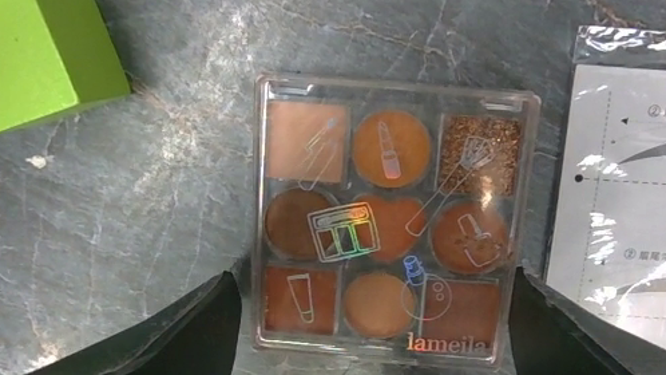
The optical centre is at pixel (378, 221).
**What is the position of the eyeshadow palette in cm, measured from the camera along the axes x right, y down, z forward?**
0.4, -1.5, 14.0

